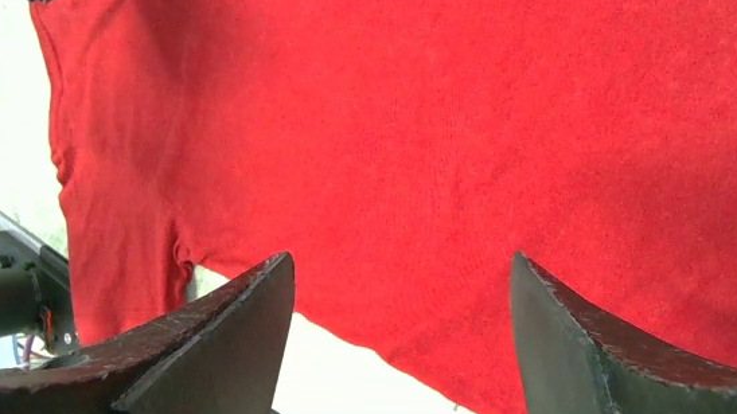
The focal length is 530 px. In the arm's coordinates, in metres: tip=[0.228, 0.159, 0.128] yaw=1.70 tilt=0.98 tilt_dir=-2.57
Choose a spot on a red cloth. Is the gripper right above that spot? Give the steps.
Red cloth: pixel (402, 89)
Spot straight below the gripper: (544, 234)
Error right in the image ≈ -0.077 m
Error up in the image ≈ 0.075 m
Image right, in the arm's axes = (cos(yaw), sin(yaw)) = (cos(1.70), sin(1.70)) = (-0.129, 0.992)
Image up, in the arm's axes = (-sin(yaw), cos(yaw)) = (-0.992, -0.129)
Move = error right * image right + error up * image up = -0.077 * (-0.129, 0.992) + 0.075 * (-0.992, -0.129) = (-0.064, -0.086) m
Target = tip + move = (0.228, 0.159) + (-0.064, -0.086) = (0.164, 0.073) m
Length of the move = sqrt((-0.064)^2 + (-0.086)^2) = 0.107 m
Lined up (within 0.02 m)? 0.107 >= 0.02, so no
